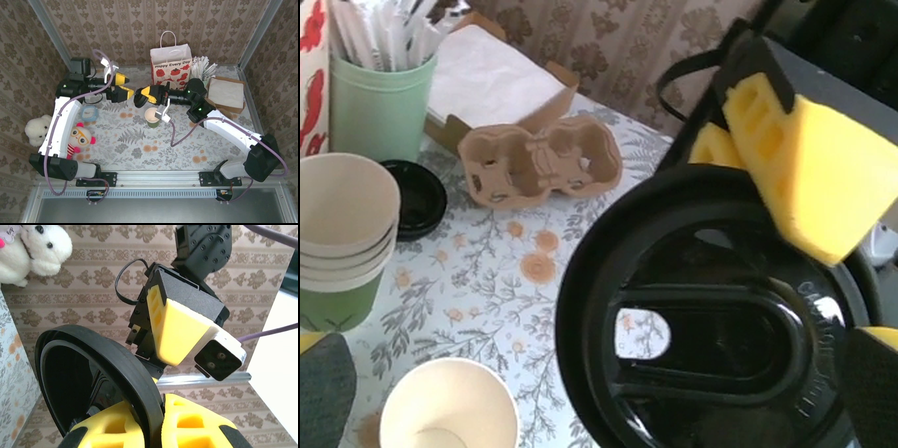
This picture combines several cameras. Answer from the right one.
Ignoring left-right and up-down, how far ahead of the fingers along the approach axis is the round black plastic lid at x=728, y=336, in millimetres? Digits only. 31
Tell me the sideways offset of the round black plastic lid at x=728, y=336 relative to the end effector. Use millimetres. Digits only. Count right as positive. +35
